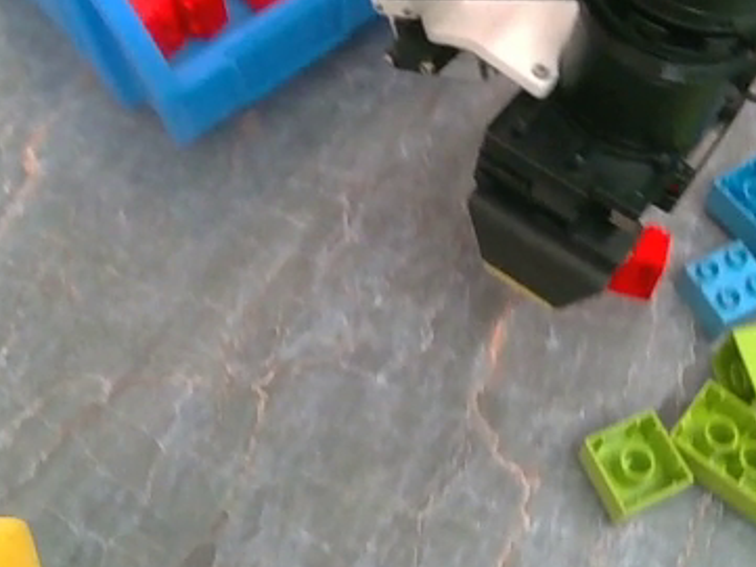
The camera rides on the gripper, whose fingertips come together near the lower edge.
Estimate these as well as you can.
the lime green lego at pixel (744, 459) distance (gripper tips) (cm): 27
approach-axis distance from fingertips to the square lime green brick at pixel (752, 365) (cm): 21
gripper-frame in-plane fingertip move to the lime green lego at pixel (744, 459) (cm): right: 12, down: 15
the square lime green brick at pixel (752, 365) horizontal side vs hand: right
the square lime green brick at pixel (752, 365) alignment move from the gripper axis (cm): right: 13, down: 11
